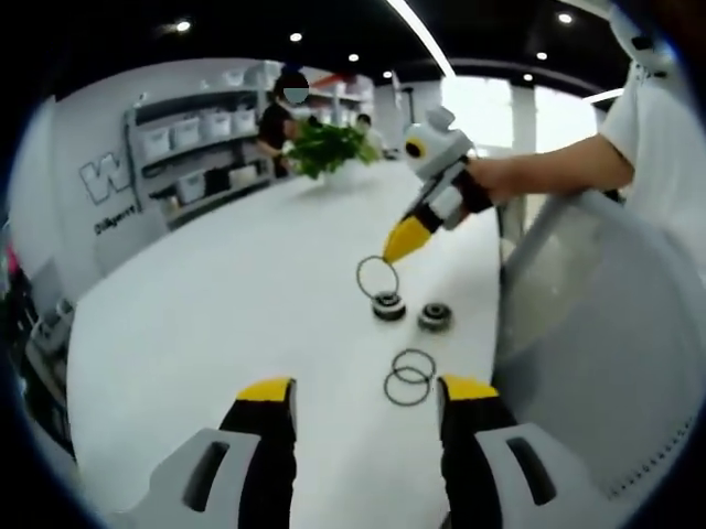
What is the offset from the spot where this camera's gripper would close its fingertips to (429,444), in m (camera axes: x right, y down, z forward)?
(0.053, 0.085, 0.034)

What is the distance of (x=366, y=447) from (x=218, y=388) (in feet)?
0.562

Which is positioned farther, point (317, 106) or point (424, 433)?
point (317, 106)

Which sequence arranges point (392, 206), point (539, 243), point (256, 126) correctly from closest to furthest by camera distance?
point (539, 243)
point (392, 206)
point (256, 126)

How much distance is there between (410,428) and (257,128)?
2.734 meters

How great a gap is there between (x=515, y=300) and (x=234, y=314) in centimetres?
42.0

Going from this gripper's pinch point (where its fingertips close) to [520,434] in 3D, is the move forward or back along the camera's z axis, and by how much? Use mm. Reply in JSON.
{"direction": "back", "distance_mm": 68}

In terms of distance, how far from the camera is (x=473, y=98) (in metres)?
3.491

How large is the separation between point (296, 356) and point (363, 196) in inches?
26.51

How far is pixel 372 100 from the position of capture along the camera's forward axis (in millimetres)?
3885

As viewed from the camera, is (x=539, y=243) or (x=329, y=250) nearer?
(x=539, y=243)

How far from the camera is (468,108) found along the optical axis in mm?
3670

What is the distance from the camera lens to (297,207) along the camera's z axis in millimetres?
768

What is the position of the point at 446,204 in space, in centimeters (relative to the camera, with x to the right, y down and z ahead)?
(8.0, -6.3, 20.6)

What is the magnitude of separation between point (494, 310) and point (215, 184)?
2.532 m

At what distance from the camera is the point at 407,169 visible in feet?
4.374

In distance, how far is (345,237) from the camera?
1.660 ft

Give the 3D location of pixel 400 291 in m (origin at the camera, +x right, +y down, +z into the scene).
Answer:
(0.057, 0.029, 0.331)

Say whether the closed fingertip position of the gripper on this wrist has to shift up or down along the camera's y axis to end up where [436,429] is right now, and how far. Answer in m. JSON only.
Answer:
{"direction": "down", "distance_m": 0.077}

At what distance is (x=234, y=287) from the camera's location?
37.8cm

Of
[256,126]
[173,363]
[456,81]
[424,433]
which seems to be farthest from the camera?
[456,81]

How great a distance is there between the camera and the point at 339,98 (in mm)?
2955

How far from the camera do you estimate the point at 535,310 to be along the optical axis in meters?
0.238

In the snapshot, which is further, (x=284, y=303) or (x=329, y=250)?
(x=329, y=250)

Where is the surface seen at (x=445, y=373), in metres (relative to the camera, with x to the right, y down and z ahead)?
(0.084, 0.103, 0.210)

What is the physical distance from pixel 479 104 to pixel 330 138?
4788mm

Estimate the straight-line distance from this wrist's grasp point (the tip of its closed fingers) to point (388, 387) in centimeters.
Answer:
10.7
